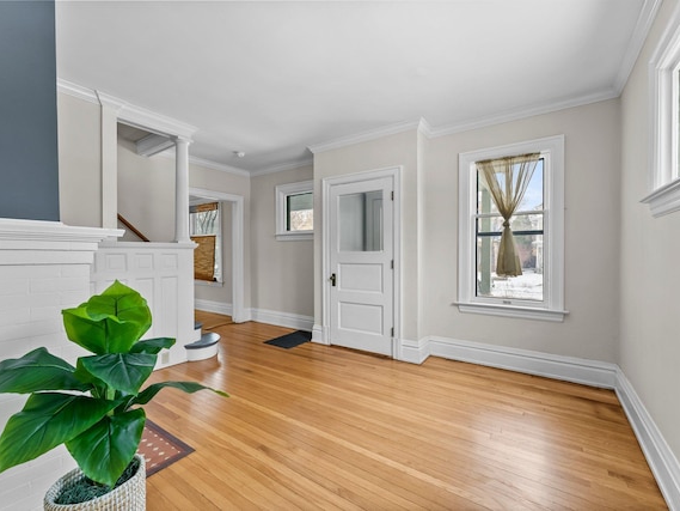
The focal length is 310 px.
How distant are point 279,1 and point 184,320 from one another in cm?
292

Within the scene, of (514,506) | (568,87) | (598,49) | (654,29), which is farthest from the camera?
(568,87)

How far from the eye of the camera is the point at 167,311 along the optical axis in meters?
3.20

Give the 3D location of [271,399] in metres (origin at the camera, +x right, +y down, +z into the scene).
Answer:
(-0.55, 1.15, 2.52)

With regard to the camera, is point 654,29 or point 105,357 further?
point 654,29

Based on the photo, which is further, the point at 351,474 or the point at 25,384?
the point at 351,474

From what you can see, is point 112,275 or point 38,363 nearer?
point 38,363

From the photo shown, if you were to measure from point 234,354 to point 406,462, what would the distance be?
94.9 inches

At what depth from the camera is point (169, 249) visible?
3.22 m

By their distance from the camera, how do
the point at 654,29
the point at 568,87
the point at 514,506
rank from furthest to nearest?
the point at 568,87 > the point at 654,29 > the point at 514,506

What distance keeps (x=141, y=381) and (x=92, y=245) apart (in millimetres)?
937

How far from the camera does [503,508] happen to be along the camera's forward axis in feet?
4.78

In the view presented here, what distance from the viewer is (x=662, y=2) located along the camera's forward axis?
5.46 feet

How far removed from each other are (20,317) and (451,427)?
7.91ft

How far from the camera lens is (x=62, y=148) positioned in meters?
2.57

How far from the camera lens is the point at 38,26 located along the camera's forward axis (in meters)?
1.38

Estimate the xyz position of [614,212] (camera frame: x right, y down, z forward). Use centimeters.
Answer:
(231, -36, 264)

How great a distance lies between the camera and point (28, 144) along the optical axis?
136 cm

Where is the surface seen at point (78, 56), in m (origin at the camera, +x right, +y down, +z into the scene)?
(-1.84, -1.40, 2.22)

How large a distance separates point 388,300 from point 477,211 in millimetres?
1346

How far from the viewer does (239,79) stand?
2.53m

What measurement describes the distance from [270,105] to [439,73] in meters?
1.53

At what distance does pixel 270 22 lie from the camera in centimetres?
190
